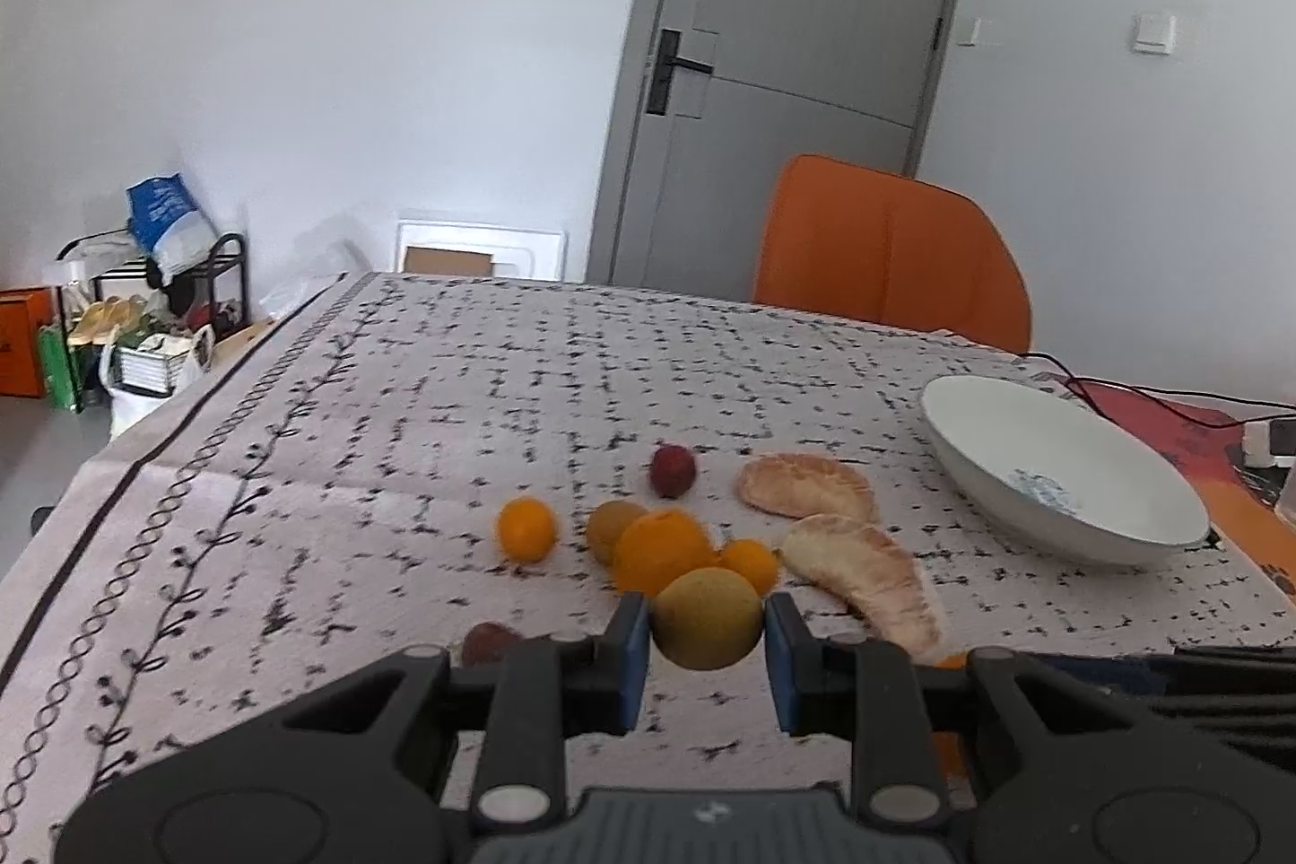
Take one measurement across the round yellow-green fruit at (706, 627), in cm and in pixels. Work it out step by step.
Real size ≈ 2.4 cm
Edge pixels: (706, 567), (706, 671)
Size in pixels = 671 - 567 = 104 px
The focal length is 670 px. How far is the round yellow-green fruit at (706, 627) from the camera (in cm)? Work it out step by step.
Distance from the camera = focal length · real size / size in pixels = 670 · 2.4 / 104 = 15.5 cm
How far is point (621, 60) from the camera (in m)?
1.519
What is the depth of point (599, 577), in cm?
25.5
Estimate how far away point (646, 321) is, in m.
0.528
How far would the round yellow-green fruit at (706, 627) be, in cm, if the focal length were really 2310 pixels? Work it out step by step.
Distance from the camera = focal length · real size / size in pixels = 2310 · 2.4 / 104 = 53.3 cm
